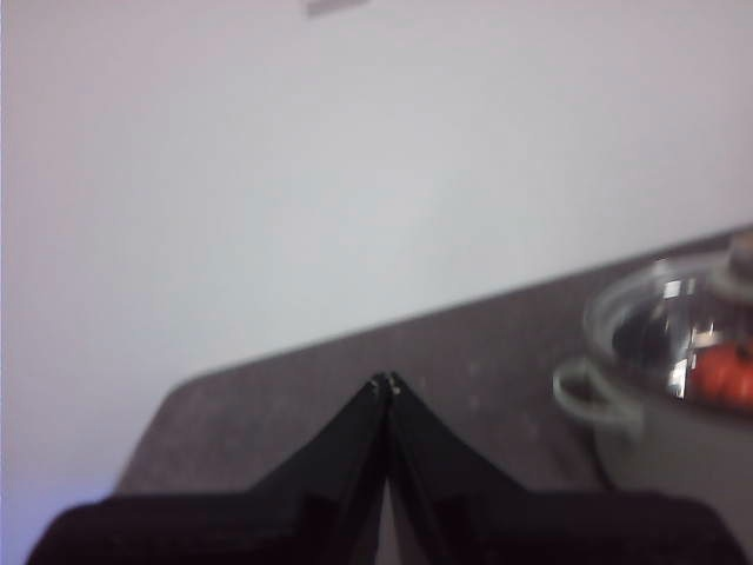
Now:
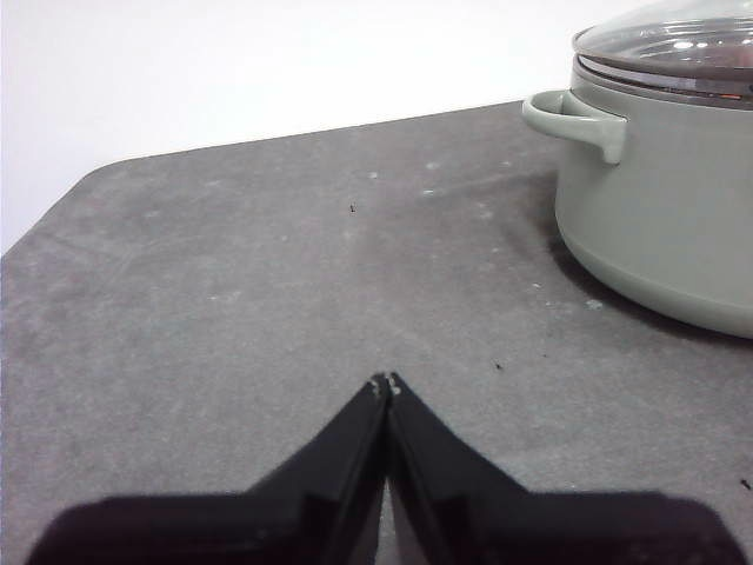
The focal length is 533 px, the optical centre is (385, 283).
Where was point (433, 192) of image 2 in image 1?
[479, 402]
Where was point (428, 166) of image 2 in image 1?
[471, 370]
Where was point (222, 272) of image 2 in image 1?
hidden
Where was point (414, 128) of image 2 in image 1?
[451, 322]
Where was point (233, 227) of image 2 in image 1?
hidden
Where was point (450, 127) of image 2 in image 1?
[482, 320]
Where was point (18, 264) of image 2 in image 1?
hidden
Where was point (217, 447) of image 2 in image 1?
out of view
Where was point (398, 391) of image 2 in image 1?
on the gripper
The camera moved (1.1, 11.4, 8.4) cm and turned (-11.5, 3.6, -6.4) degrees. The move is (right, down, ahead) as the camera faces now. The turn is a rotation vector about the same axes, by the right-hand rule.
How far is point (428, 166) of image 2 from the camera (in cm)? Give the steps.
In image 1: (471, 370)
Lens distortion: small
Without the rotation = (471, 370) rotated by (11.5, -3.6, 6.4) degrees = (432, 269)
Parallax in y = 269 − 166 = 103 px
Pixels from centre = 269 − 283 = -14 px
Depth = (focal length × move down − pixels from centre × move ahead) ÷ parallax = (533 × 11.4 − (-14) × 8.4) ÷ 103 = (6076.2 − (-117.6)) ÷ 103 = 6193.8 ÷ 103 = 60.1 cm
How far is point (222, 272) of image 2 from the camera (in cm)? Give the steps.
In image 1: hidden, so can't triangulate
Depth ≈ 45.2 cm
